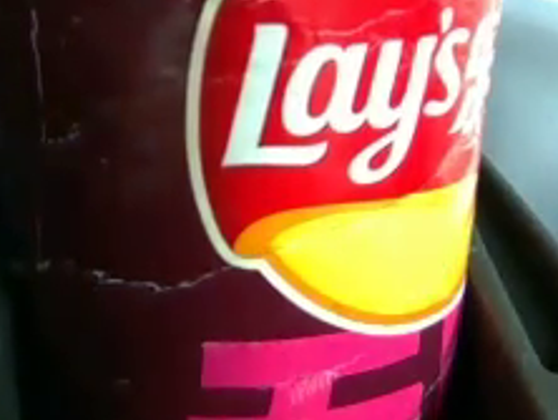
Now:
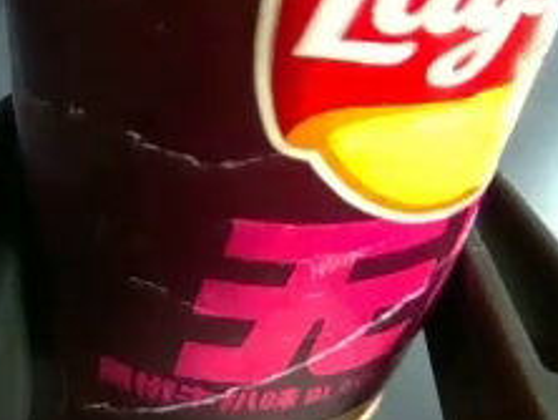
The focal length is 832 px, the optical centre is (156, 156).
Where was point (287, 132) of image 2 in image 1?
moved
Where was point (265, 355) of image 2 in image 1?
moved
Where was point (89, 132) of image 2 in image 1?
on the gripper
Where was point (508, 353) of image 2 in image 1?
on the gripper
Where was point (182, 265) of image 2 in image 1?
on the gripper
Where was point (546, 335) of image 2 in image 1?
on the gripper
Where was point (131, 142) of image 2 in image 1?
on the gripper
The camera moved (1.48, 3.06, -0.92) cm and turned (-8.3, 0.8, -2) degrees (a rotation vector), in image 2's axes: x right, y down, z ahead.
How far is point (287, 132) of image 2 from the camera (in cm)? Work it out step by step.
In image 1: it moved, so can't triangulate
Depth by eye ~ 6.6 cm
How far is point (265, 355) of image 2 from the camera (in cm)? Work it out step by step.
In image 1: it moved, so can't triangulate
Depth by eye ~ 8.3 cm
